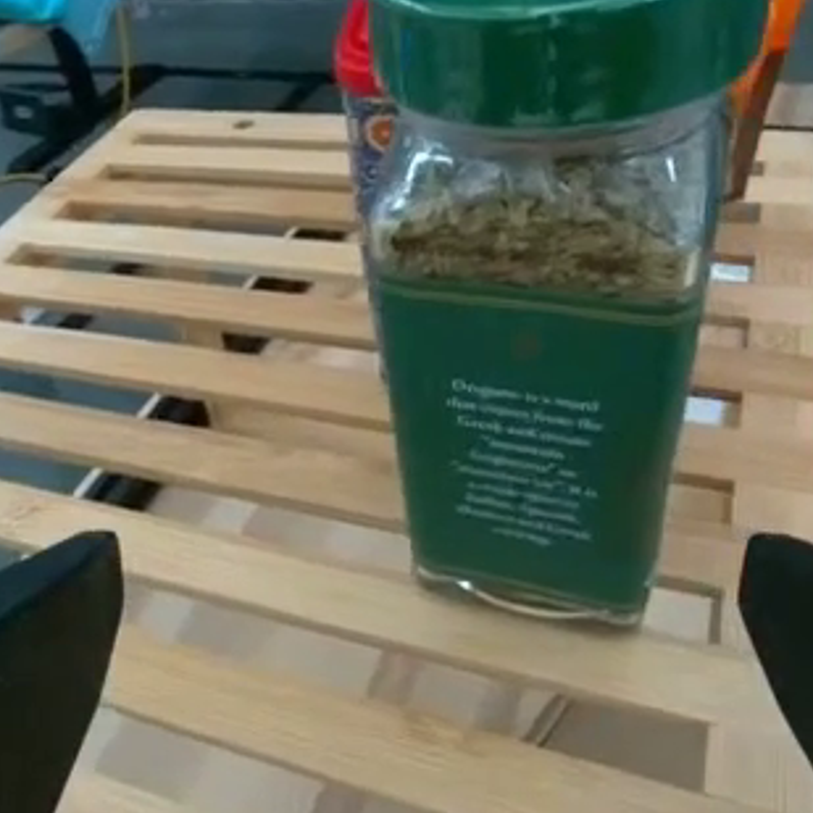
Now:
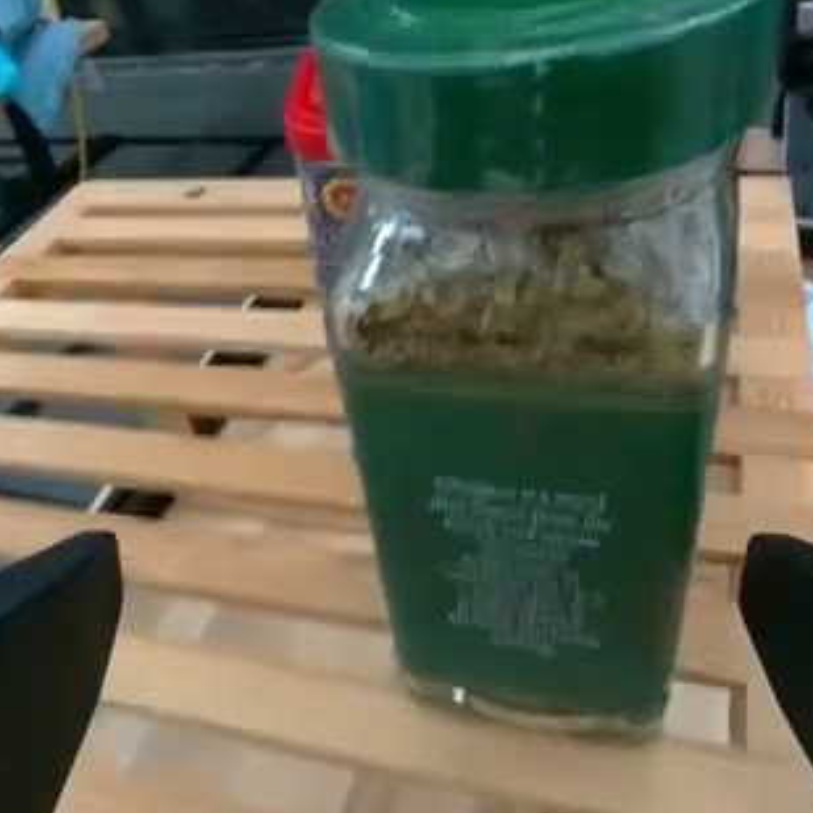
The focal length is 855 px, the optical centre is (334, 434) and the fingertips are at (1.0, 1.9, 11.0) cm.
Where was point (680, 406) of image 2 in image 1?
[664, 321]
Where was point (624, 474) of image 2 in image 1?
[615, 381]
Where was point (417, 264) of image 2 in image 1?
[444, 189]
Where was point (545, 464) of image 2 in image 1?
[548, 369]
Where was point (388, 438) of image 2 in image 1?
[412, 342]
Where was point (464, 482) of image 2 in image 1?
[476, 384]
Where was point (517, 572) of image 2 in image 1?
[518, 468]
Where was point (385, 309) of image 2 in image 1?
[416, 226]
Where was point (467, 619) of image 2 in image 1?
[473, 511]
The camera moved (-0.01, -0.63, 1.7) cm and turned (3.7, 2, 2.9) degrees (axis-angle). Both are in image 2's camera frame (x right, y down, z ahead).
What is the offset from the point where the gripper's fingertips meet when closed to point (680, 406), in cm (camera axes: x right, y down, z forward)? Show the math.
In image 1: (664, 321)
Lens distortion: small
Corrected for the turn = (664, 321) rotated by (-3.7, -2, -2.9) degrees = (623, 362)
Shift in x = 623 - 680 = -57 px
Pixels from centre = 623 - 334 = 289 px
Depth = (focal length * move right - pixels from centre * move ahead) / shift = (855 * (-0.01) - 289 * 1.7) / (-57) = (-8.55 - 491.3) / (-57) = -499.85 / (-57) = 8.8 cm
Right of the camera = (x - centre x) * depth / focal length = (680 - 334) * 8.8 / 855 = 3.6 cm
Down from the camera = (y - centre y) * depth / focal length = (406 - 434) * 8.8 / 855 = -0.3 cm
From the fingertips = (right, down, depth) - fingertips = (3.6, -0.3, 8.8) - (1.0, 1.9, 11.0) = (2.6, -2.2, -2.2) cm
Would closing now pinch that exact spot? no
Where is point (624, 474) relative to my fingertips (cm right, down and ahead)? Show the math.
In image 1: (615, 381)
Lens distortion: small
Corrected for the turn = (615, 381) rotated by (-3.7, -2, -2.9) degrees = (580, 423)
Shift in y = 423 - 474 = -51 px
Pixels from centre = 423 - 434 = -11 px
Depth = (focal length * move down - pixels from centre * move ahead) / shift = (855 * (-0.63) - (-11) * 1.7) / (-51) = (-538.65 - (-18.7)) / (-51) = -519.95 / (-51) = 10.2 cm
Right of the camera = (x - centre x) * depth / focal length = (624 - 334) * 10.2 / 855 = 3.5 cm
Down from the camera = (y - centre y) * depth / focal length = (474 - 434) * 10.2 / 855 = 0.5 cm
From the fingertips = (right, down, depth) - fingertips = (3.5, 0.5, 10.2) - (1.0, 1.9, 11.0) = (2.5, -1.4, -0.8) cm
Would closing now pinch that exact spot? maybe
